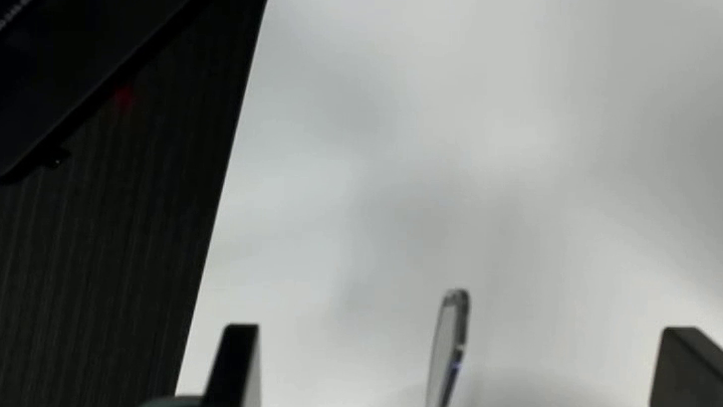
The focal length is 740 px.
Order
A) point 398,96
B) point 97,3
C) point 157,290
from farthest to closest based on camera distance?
point 157,290
point 97,3
point 398,96

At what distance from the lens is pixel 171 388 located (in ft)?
3.44

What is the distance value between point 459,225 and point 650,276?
7.3 cm

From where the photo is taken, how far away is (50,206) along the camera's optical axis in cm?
110.9

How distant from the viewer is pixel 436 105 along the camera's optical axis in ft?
0.99

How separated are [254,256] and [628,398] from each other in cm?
15.5

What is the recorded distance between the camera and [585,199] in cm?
29.0

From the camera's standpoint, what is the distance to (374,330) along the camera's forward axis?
29.2cm

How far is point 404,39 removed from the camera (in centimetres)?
30.8

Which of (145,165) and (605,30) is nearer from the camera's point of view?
(605,30)

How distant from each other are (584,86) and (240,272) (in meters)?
0.15

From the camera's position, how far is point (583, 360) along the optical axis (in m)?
0.28

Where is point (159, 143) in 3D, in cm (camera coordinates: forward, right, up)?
(110.2, -30.5, 9.0)

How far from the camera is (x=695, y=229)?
284mm

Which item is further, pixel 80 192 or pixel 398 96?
pixel 80 192

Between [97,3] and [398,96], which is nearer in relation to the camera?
[398,96]

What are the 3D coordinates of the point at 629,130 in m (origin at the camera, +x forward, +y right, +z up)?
(0.293, 0.102, 0.027)

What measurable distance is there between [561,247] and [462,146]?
0.181 ft

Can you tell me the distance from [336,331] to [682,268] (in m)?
0.13

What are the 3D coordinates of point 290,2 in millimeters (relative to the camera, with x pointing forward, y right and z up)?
(316, -30, 84)

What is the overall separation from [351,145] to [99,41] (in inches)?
4.81

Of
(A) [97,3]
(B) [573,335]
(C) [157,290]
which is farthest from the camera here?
(C) [157,290]

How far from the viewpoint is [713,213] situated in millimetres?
285
